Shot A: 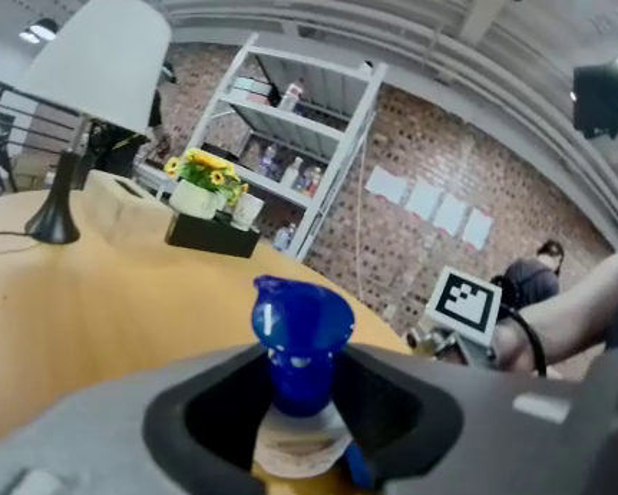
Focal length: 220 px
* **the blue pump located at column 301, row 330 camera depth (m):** 0.10
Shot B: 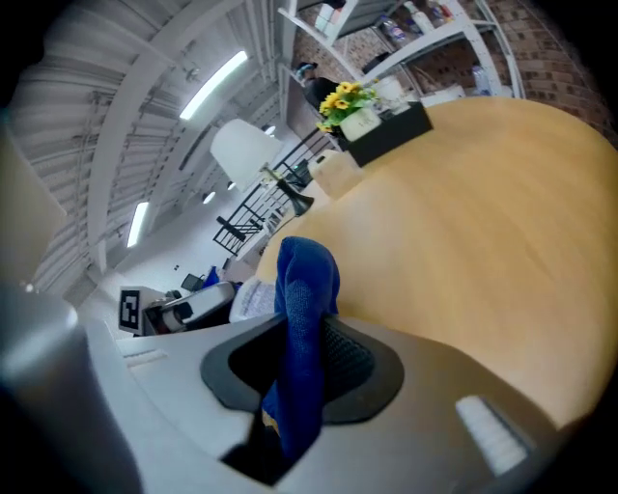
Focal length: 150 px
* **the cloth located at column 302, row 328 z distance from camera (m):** 0.09
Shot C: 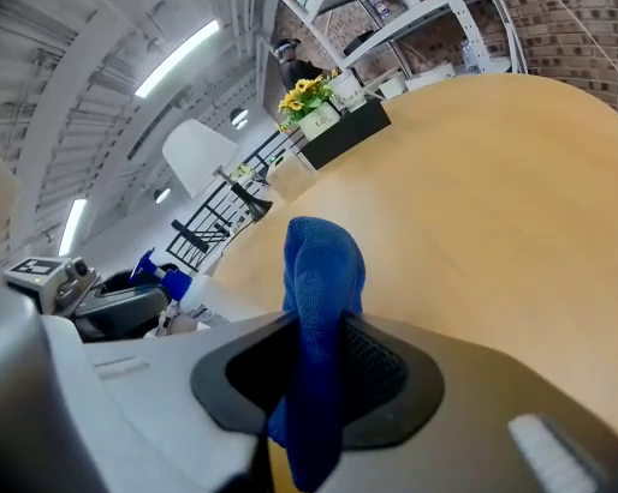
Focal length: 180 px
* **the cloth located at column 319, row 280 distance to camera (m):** 0.10
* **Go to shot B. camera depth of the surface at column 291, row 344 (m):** 0.08
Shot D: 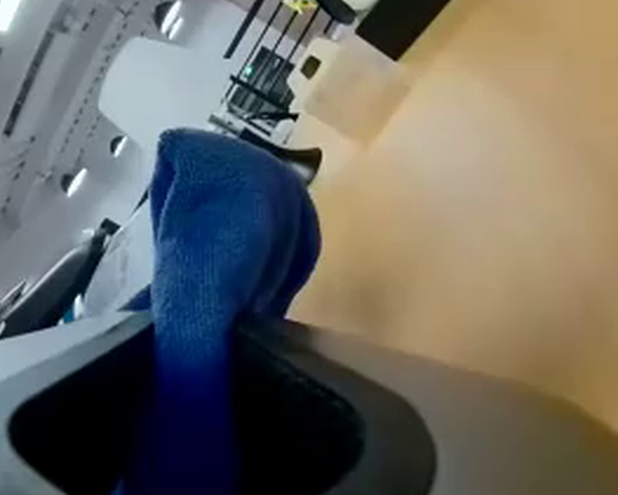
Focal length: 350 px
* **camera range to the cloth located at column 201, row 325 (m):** 0.09
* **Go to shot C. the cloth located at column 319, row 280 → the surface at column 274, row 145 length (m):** 3.96
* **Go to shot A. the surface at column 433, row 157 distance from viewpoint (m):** 1.57
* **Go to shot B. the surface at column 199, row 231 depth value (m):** 3.97
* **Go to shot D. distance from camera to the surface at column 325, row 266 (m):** 0.44
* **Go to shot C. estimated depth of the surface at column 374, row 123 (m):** 0.38
